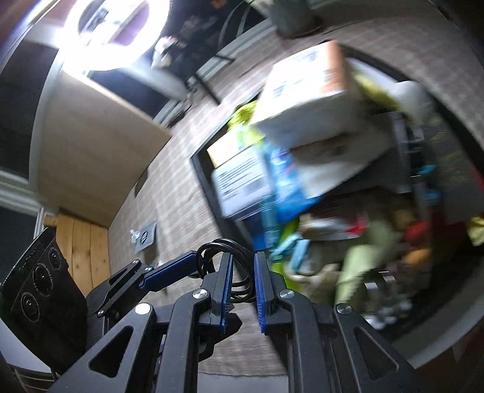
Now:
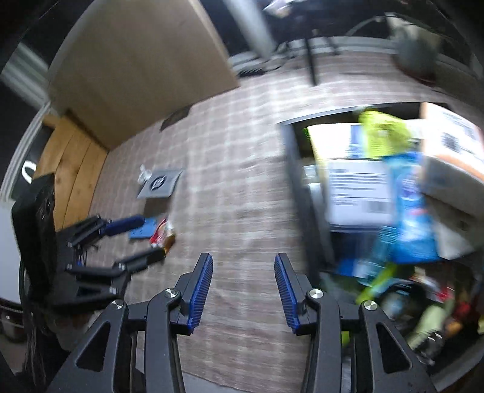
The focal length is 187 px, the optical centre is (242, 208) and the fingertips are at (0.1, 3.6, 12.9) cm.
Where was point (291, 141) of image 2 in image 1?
[198, 168]
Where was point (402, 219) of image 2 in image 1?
[277, 183]
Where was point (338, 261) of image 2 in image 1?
[255, 241]
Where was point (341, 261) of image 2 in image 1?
[256, 240]
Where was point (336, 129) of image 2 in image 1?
[227, 138]
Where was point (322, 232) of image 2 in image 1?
[237, 223]
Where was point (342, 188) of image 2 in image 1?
[226, 186]
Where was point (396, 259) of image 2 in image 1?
[282, 220]
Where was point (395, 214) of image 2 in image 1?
[272, 182]
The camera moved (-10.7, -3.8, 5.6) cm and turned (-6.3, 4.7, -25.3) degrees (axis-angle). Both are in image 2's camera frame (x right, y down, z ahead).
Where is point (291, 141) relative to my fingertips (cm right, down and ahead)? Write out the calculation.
Match in image 1: (198, 168)
Lens distortion: small
With the camera's turn undone = (198, 168) rotated by (6.3, -4.7, 25.3) degrees = (207, 126)
Parallax in x = 207 - 291 = -84 px
Pixels from centre = 207 - 242 = -35 px
Depth = (focal length * move right - pixels from centre * move ahead) / parallax = (187 * (-10.7) - (-35) * 5.6) / (-84) = (-2000.9 - (-196)) / (-84) = -1804.9 / (-84) = 21.5 cm
Right of the camera ~ 6.0 cm
Down from the camera ~ -8.3 cm
Offset = (right, down, depth) - fingertips = (6.0, -8.3, 21.5) - (0.1, 3.6, 12.9) = (5.9, -11.9, 8.6) cm
Between the fingers? no
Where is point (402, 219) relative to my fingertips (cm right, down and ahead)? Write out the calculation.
Match in image 1: (277, 183)
Lens distortion: too large to triangulate
Depth by eye ~ 11.7 cm
Right of the camera ~ 13.9 cm
Down from the camera ~ 1.0 cm
Offset = (right, down, depth) - fingertips = (13.9, 1.0, 11.7) - (0.1, 3.6, 12.9) = (13.8, -2.6, -1.2) cm
Between the fingers? no
